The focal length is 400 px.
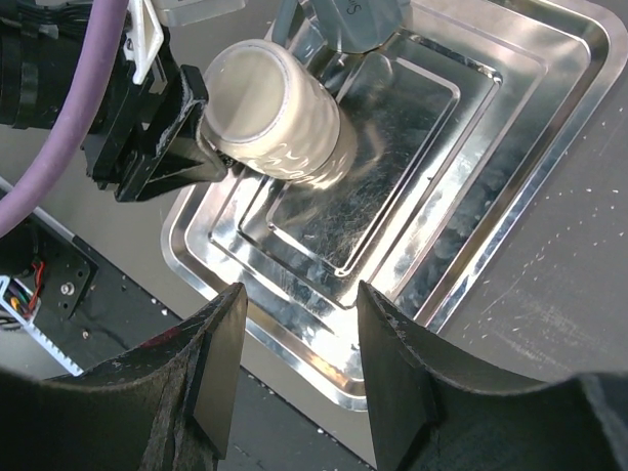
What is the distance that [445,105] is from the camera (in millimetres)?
316

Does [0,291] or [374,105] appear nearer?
[374,105]

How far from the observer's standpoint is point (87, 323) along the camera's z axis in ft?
1.38

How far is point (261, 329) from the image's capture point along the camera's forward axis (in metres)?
0.35

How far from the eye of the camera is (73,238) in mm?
436

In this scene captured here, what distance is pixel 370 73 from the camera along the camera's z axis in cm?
33.6

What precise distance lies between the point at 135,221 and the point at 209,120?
18.1cm

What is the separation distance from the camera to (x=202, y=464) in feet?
0.28

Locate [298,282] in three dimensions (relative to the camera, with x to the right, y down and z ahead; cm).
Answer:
(-1.3, 4.1, 35.0)

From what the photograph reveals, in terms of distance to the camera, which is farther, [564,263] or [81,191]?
[81,191]

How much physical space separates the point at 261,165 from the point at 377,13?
0.14 m

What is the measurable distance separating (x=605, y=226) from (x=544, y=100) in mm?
100

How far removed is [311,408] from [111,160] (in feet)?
0.82

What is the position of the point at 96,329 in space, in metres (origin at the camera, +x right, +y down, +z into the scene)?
(-0.228, 0.098, 0.416)

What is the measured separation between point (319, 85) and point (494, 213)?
16.3 cm

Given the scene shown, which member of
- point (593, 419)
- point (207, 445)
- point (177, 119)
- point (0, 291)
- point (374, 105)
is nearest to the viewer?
point (593, 419)

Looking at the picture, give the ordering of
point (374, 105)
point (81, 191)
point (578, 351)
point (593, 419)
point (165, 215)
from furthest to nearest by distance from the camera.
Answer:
1. point (81, 191)
2. point (165, 215)
3. point (374, 105)
4. point (578, 351)
5. point (593, 419)

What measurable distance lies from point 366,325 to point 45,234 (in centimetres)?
44.4

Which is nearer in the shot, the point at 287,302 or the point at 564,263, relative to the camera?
the point at 564,263

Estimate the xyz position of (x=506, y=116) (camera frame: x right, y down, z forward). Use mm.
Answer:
(145, -90, 301)

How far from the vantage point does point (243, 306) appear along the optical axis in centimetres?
13.9

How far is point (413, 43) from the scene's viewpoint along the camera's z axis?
325mm

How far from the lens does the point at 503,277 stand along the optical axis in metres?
0.30
